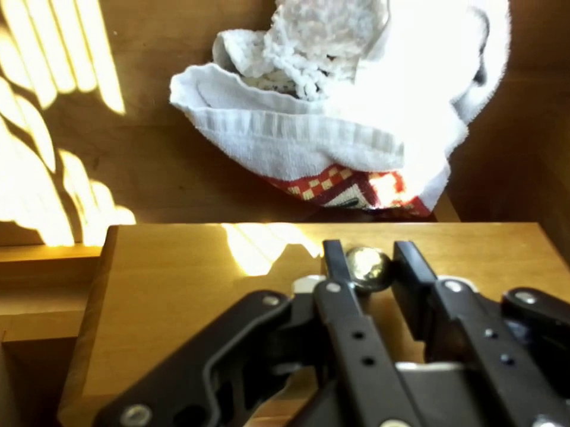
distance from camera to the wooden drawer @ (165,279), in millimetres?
176 mm
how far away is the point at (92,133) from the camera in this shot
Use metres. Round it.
0.34 m
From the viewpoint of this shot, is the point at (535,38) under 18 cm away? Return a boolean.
false
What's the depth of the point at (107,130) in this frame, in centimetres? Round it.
34 cm
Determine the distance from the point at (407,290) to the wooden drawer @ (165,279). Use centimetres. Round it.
9 cm
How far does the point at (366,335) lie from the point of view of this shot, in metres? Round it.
0.10 m
